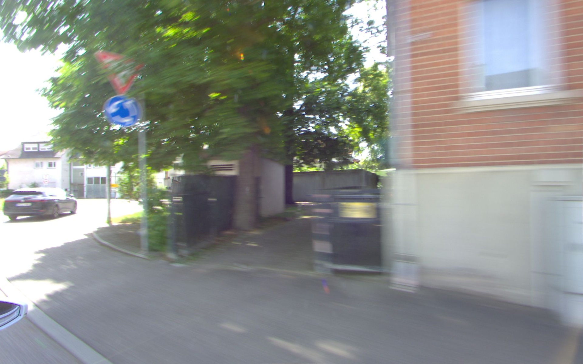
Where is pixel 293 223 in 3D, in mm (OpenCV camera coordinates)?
(62, 1102, 9474)

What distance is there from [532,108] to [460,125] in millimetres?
780

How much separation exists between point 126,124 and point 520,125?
6.46m

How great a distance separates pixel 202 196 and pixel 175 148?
1927mm

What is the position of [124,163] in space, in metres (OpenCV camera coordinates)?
(-4.80, -0.68, 8.58)

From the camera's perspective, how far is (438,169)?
386 cm

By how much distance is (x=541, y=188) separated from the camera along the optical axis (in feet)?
11.3

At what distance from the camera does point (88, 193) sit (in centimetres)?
4771

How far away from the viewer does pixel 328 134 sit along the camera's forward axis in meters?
17.3

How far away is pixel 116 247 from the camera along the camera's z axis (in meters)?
6.60

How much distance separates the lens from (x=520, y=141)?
359cm

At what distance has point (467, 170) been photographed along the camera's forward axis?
12.2 ft

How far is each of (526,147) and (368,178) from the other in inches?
805

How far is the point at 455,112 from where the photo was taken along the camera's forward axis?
3.82m

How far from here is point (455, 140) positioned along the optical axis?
12.5 feet

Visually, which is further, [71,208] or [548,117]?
[71,208]

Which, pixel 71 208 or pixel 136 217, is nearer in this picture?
pixel 136 217

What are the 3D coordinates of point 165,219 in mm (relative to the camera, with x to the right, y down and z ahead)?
(-2700, 663, 6373)

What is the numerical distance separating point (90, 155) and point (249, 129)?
5133mm

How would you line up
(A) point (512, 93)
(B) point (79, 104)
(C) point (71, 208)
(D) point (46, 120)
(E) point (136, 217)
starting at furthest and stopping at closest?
(C) point (71, 208), (E) point (136, 217), (D) point (46, 120), (B) point (79, 104), (A) point (512, 93)

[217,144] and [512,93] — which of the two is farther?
[217,144]

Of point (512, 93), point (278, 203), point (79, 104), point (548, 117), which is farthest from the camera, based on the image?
point (278, 203)

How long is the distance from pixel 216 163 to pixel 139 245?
484 centimetres
